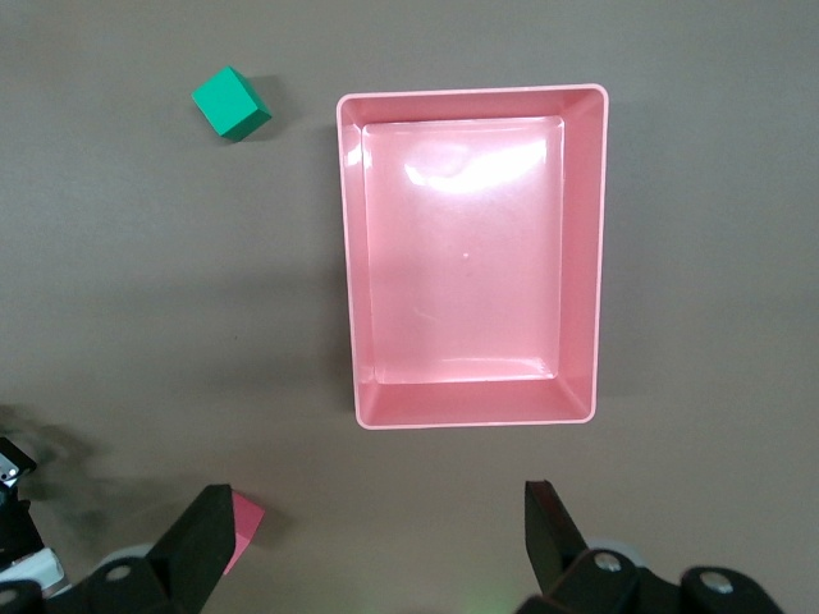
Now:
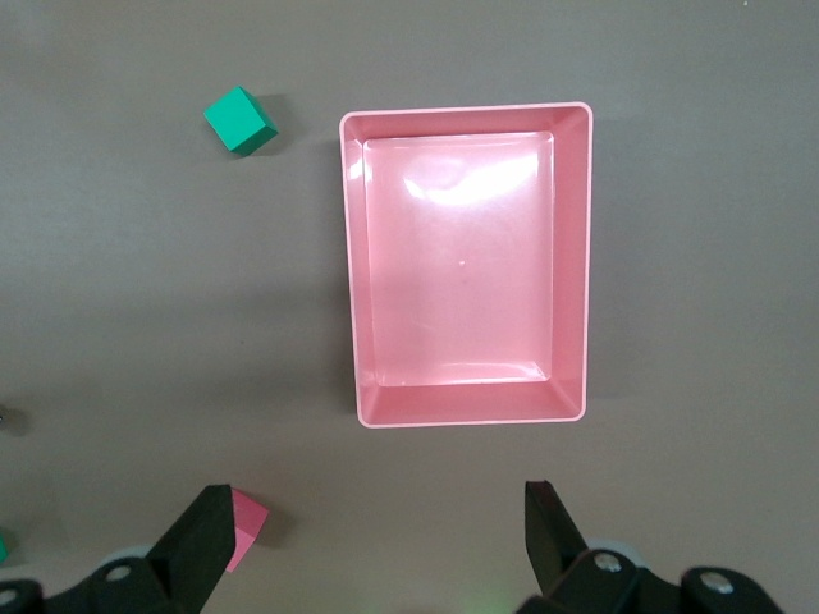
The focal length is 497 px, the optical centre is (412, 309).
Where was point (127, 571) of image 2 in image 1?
on the gripper
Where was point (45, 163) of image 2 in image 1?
[25, 147]
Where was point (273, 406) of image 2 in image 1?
[268, 403]
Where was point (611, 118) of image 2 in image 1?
[625, 102]
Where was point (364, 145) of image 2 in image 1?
[362, 129]
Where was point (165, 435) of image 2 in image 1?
[157, 433]
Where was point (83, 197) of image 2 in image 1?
[66, 185]
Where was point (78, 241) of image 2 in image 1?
[62, 231]
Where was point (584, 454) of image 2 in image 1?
[591, 454]
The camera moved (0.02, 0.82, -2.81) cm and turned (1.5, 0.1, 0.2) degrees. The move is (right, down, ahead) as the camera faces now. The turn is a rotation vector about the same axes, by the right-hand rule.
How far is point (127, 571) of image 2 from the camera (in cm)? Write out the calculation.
Match in image 1: it moves with the camera, so can't triangulate
Depth ≈ 10.4 cm
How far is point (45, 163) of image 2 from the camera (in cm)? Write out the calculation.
Match in image 1: (25, 147)
Lens distortion: small
Without the rotation = (25, 147) rotated by (-1.5, -0.1, -0.2) degrees = (26, 162)
Parallax in x = 26 − 45 = -19 px
Pixels from centre = 26 − 412 = -386 px
Depth = (focal length × move right − pixels from centre × move ahead) ÷ parallax = (497 × 0.02 − (-386) × (-2.81)) ÷ (-19) = (9.94 − 1084.66) ÷ (-19) = -1074.72 ÷ (-19) = 56.6 cm
